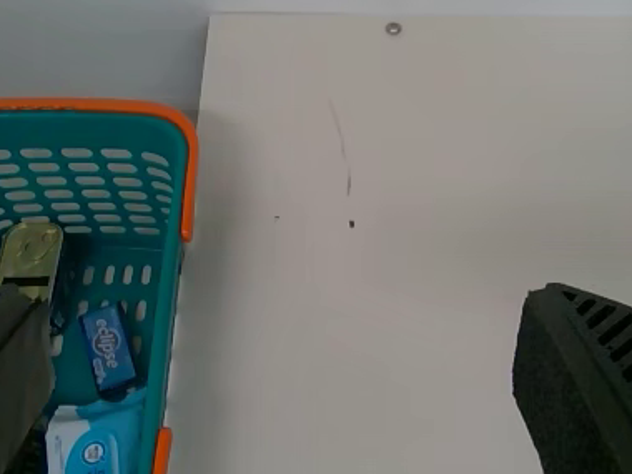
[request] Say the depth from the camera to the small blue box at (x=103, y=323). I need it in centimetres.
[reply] Roughly 58.4 cm from the viewpoint.
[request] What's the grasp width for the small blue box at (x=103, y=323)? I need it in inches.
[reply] About 1.4 in.
